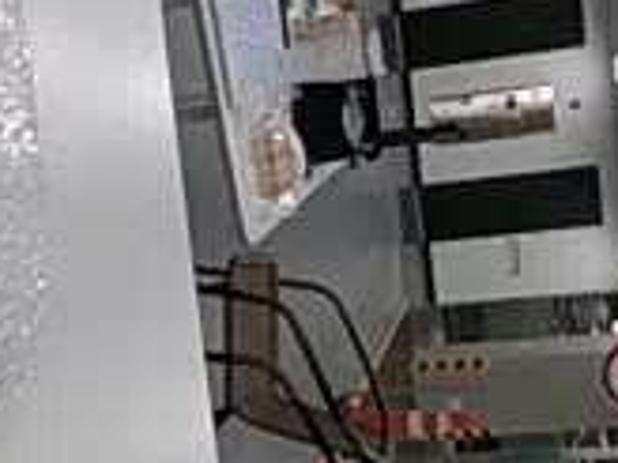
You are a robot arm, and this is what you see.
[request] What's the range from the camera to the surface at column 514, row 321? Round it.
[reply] About 944 cm.
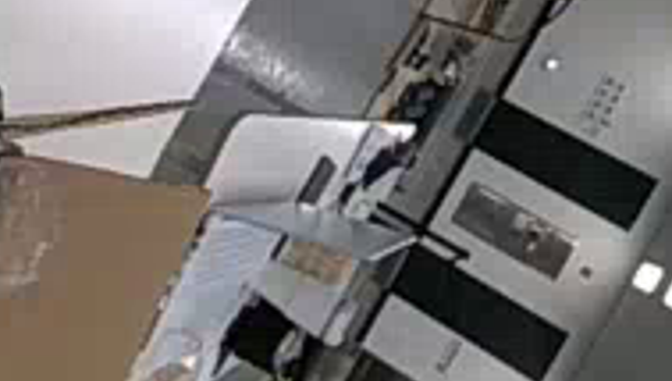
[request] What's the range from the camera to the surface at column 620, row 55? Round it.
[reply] About 946 cm.
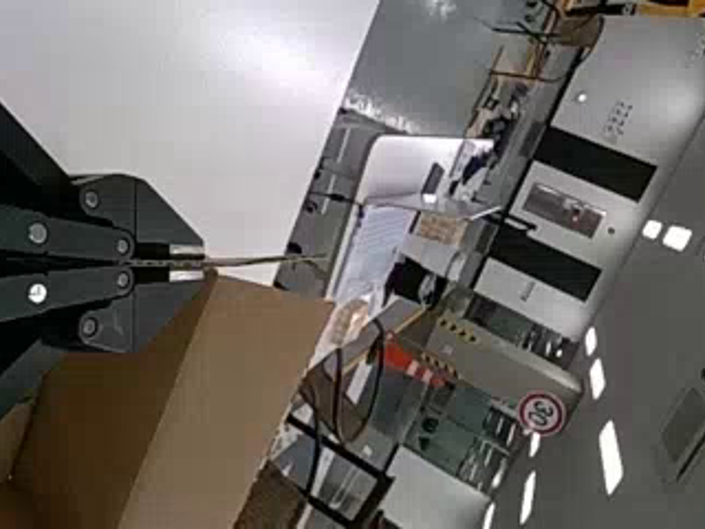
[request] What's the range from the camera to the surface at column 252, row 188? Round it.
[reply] About 47 cm.
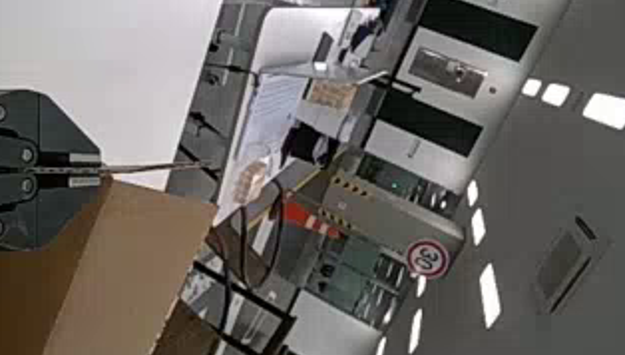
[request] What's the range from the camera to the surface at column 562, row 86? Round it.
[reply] About 645 cm.
